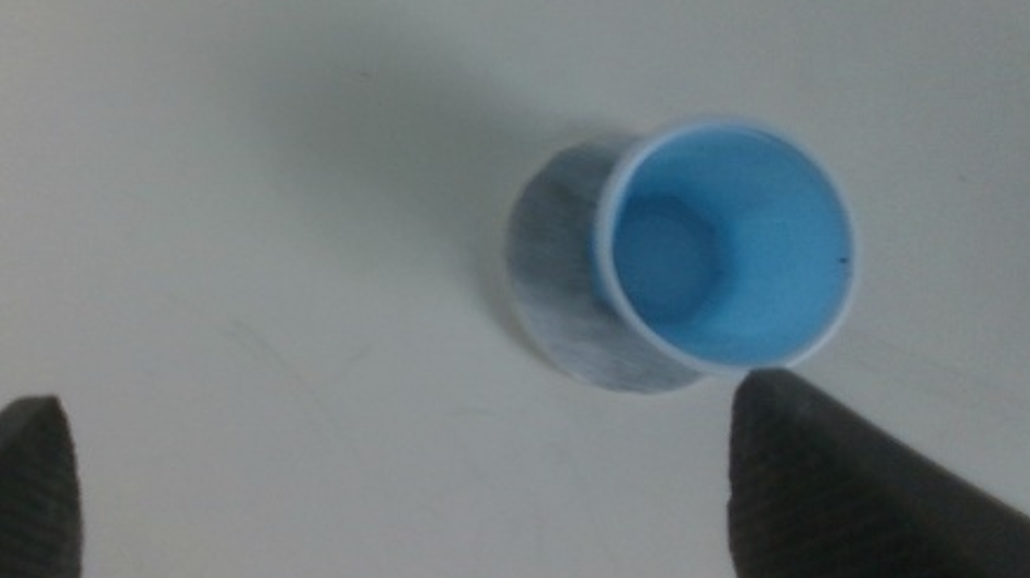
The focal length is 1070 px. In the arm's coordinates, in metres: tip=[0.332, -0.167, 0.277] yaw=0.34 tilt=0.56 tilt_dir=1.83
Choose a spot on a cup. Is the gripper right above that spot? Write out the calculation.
Cup: at (728, 242)
Spot straight below the gripper: (373, 411)
Error right in the image ≈ 0.115 m
Error up in the image ≈ 0.049 m
Image right, in the arm's axes = (cos(yaw), sin(yaw)) = (cos(0.34), sin(0.34)) = (0.943, 0.333)
Image up, in the arm's axes = (-sin(yaw), cos(yaw)) = (-0.333, 0.943)
Move = error right × image right + error up × image up = 0.115 × (0.943, 0.333) + 0.049 × (-0.333, 0.943) = (0.092, 0.085) m
New position = tip + move = (0.332, -0.167) + (0.092, 0.085) = (0.424, -0.082) m
Distance to move = √(0.092² + 0.085²) = 0.125 m
Lined up (within 0.02 m)? 0.125 ≥ 0.02, so no
